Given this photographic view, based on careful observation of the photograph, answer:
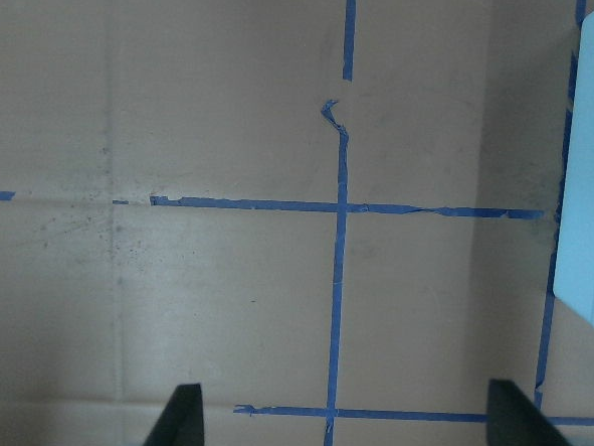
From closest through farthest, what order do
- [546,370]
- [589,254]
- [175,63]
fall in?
[589,254] < [175,63] < [546,370]

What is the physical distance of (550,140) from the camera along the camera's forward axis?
488 millimetres

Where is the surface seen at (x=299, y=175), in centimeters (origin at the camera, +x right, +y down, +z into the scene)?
(0.2, -5.1, 50.4)

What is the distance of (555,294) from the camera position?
50.5 centimetres

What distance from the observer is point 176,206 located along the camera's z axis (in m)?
0.515

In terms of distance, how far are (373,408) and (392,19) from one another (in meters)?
0.430

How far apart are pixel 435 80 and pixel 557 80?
0.128m

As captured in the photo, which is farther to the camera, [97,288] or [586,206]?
[97,288]

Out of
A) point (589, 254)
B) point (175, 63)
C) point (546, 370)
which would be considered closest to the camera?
point (589, 254)

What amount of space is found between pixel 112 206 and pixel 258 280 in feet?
0.592

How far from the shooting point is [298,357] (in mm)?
534

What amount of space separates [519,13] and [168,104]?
1.241 feet

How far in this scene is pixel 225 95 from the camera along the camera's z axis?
1.623 ft

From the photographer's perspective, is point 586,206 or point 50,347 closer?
point 586,206

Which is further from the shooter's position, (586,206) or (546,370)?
(546,370)

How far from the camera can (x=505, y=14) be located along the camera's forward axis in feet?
1.545

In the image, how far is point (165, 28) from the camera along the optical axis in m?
0.487

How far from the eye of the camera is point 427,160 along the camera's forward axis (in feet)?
1.628

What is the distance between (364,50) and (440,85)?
88mm

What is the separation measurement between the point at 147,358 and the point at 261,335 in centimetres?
13.6

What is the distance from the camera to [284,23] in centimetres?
48.1

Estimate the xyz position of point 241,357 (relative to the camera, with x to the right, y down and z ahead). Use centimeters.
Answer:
(-6.3, 15.5, 53.7)

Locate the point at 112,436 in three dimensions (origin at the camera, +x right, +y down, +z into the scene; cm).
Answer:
(-21.9, 25.3, 55.8)
